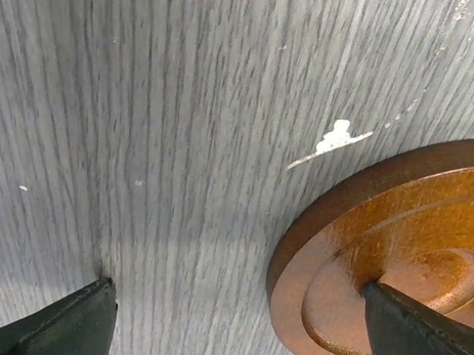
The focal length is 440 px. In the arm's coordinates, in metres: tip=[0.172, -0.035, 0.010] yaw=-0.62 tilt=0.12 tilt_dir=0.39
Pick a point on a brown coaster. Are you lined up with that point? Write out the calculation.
Brown coaster: pixel (465, 223)
Going straight down, the gripper lands at: (238, 278)
Error right in the picture ≈ 0.067 m
Error up in the picture ≈ 0.029 m
Picture right, in the arm's axes = (cos(yaw), sin(yaw)) = (cos(-0.62), sin(-0.62)) = (0.814, -0.581)
Picture up, in the arm's axes = (-sin(yaw), cos(yaw)) = (0.581, 0.814)
Move = error right · picture right + error up · picture up = 0.067 · (0.814, -0.581) + 0.029 · (0.581, 0.814) = (0.071, -0.015) m
New position = tip + move = (0.172, -0.035) + (0.071, -0.015) = (0.243, -0.050) m
Length of the move = √(0.071² + (-0.015)²) = 0.073 m
Lined up (within 0.02 m)? 0.073 ≥ 0.02, so no
